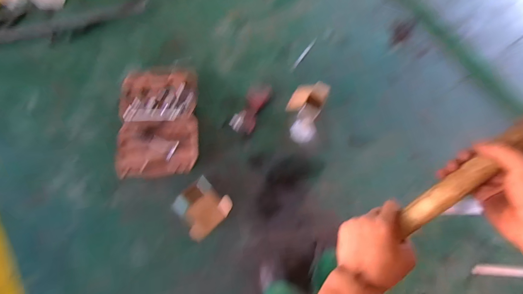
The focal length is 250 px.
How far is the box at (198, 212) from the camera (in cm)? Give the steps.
Opposite edges: (189, 235), (229, 197)
Physical span ≈ 27.4 cm
Span in pixels = sqrt((229 - 189)^2 + (235 - 197)^2) = 55 px
Distance from the camera = focal length * physical span / span in pixels = 250 * 27.4 / 55 = 124.5 cm
